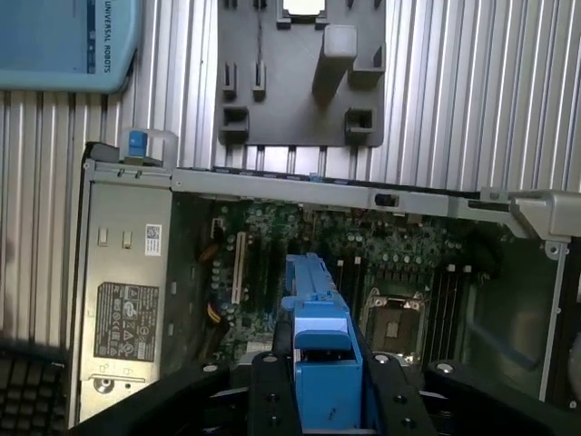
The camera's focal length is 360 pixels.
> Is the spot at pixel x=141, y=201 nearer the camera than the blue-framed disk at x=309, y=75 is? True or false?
not in view
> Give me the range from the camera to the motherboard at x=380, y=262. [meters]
0.445
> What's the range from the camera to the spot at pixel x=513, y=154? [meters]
0.452
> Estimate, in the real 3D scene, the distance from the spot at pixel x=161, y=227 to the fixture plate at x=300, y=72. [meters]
0.267
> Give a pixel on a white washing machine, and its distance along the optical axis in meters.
no white washing machine in view
